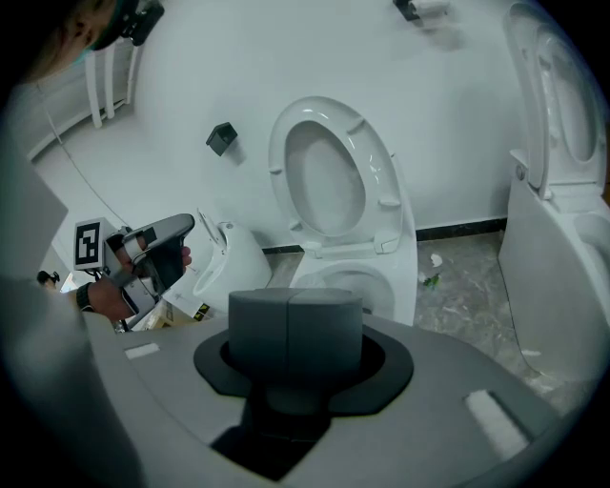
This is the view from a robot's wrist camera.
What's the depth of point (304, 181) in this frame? Approximately 435 mm
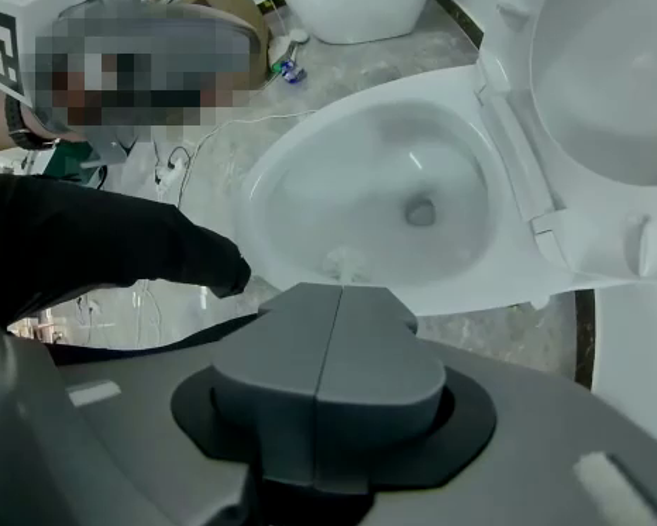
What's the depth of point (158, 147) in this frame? Approximately 1004 mm
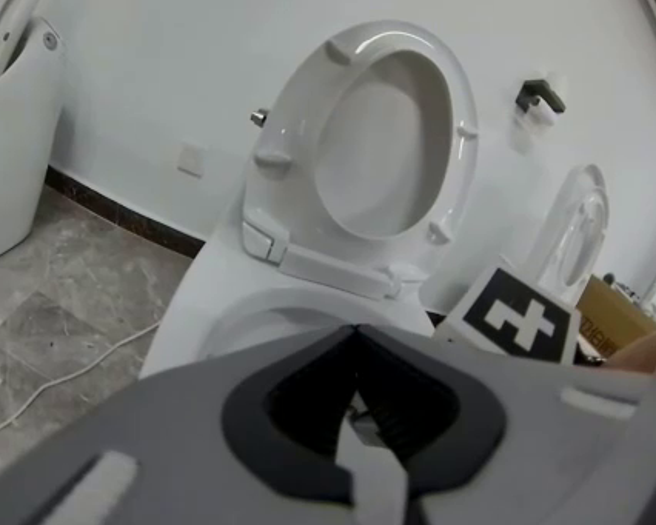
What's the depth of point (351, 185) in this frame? Approximately 376 mm
